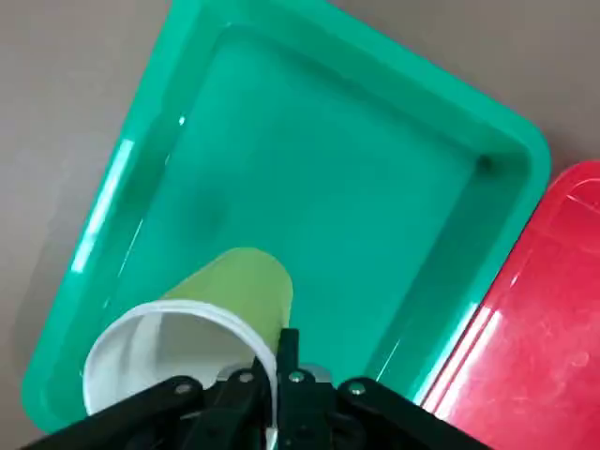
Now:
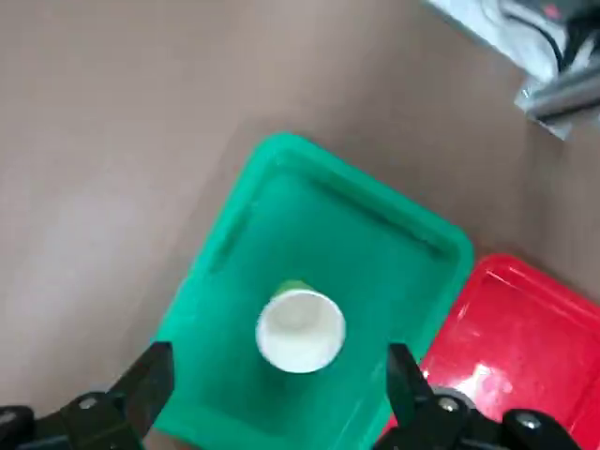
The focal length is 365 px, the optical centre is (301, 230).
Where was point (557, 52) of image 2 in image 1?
out of view
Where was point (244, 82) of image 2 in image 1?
out of view
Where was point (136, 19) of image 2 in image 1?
out of view
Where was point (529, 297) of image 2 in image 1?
out of view
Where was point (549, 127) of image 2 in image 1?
out of view
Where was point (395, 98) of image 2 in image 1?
out of view
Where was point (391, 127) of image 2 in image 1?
out of view
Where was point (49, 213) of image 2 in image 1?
out of view
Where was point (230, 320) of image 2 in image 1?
[155, 281]
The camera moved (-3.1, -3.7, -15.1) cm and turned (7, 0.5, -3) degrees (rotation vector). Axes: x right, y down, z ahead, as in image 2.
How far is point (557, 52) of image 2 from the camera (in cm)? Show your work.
Same point in image 1: out of view, so can't triangulate
Depth by eye ≈ 39.0 cm
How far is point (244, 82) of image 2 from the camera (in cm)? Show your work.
Same point in image 1: out of view, so can't triangulate
Depth by eye ≈ 38.8 cm
